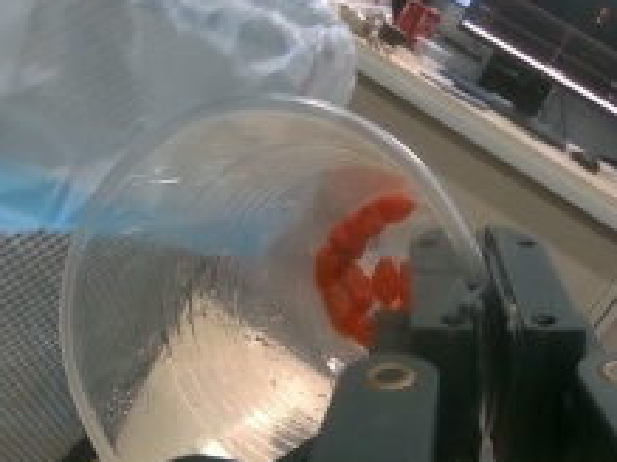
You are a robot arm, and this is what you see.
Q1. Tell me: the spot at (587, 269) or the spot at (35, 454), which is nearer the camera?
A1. The spot at (35, 454)

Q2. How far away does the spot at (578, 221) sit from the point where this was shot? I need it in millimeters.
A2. Around 1397mm

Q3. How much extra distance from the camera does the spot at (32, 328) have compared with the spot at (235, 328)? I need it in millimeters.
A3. Around 84mm

